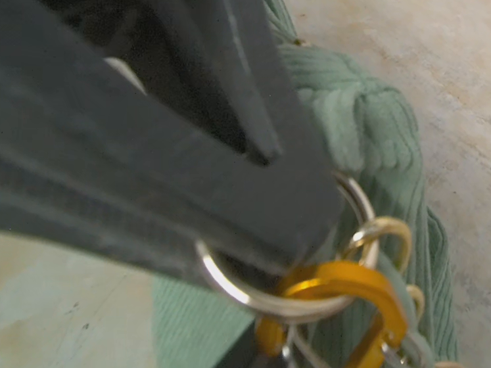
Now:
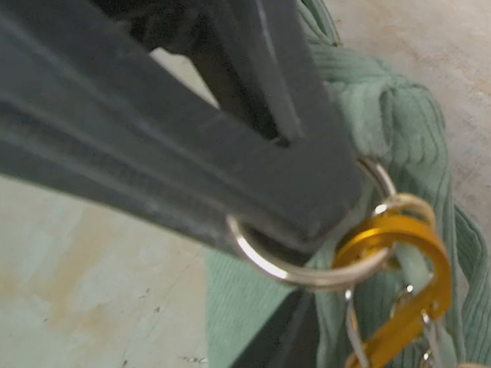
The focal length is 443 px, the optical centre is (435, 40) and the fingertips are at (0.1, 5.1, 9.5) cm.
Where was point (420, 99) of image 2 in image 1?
[391, 104]
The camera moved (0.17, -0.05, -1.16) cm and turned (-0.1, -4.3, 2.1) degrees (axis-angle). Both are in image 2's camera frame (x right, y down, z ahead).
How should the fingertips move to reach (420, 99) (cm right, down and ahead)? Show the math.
Match in image 1: (391, 104)
Lens distortion: small
Corrected for the turn = (391, 104) rotated by (0.1, 4.3, -2.1) degrees = (427, 104)
Shift in x = 427 - 420 = 7 px, too small to triangulate
Estimated depth: about 9.9 cm
Right of the camera = (x - centre x) * depth / focal length = (420 - 435) * 9.9 / 443 = -0.3 cm
Down from the camera = (y - centre y) * depth / focal length = (99 - 40) * 9.9 / 443 = 1.3 cm
From the fingertips = (right, down, depth) - fingertips = (-0.3, 1.3, 9.9) - (0.1, 5.1, 9.5) = (-0.4, -3.8, 0.4) cm
Between the fingers? no
